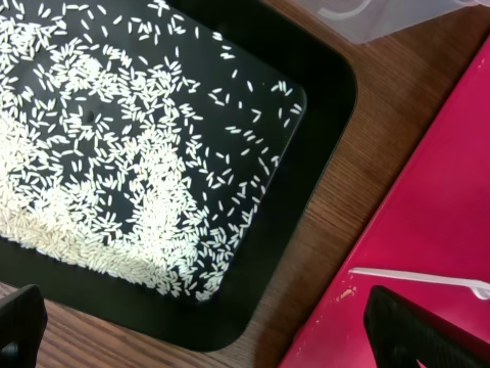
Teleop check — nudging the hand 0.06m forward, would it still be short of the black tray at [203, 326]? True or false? True
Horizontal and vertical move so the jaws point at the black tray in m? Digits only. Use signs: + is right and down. (-0.002, +0.098)
